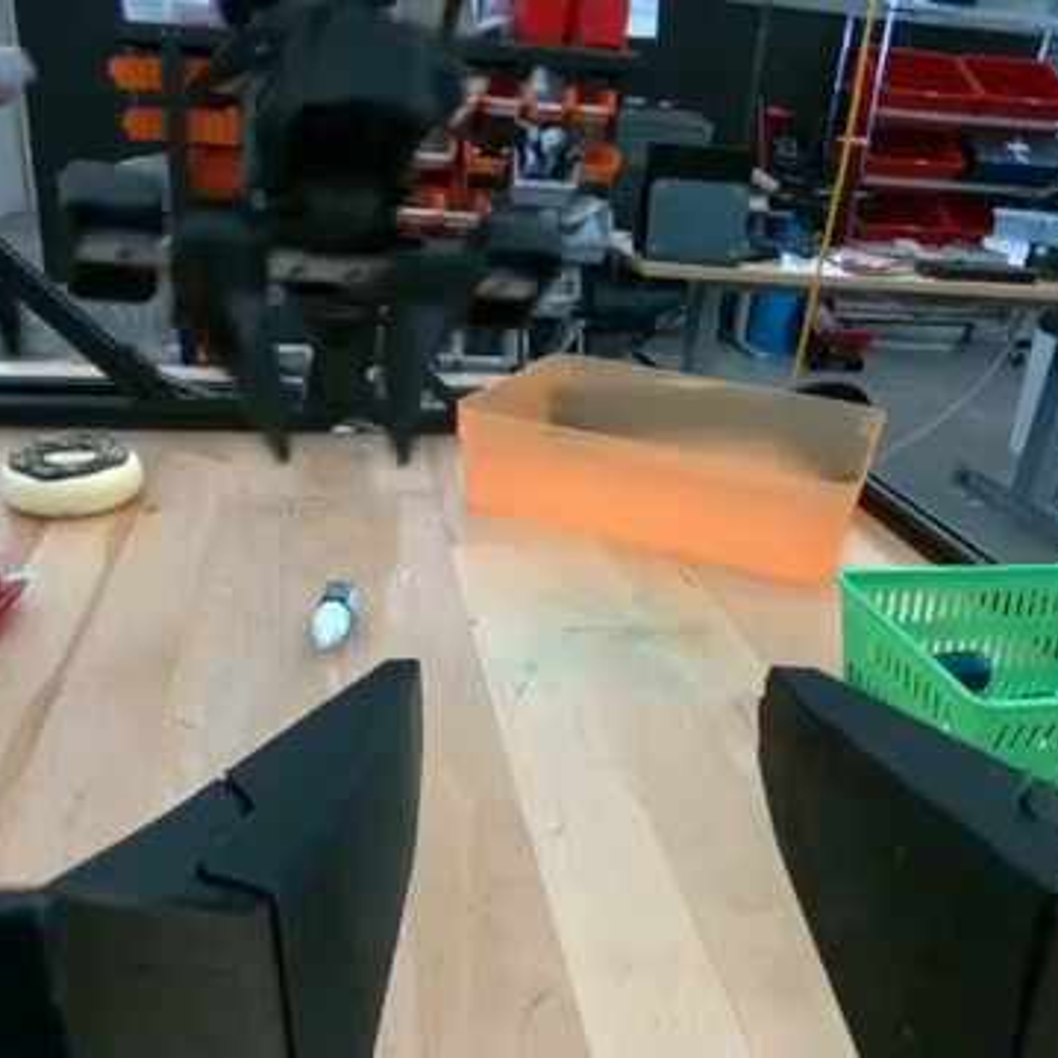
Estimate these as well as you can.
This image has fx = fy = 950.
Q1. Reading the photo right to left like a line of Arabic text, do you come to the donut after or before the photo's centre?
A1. after

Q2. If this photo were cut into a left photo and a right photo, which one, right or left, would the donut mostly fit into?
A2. left

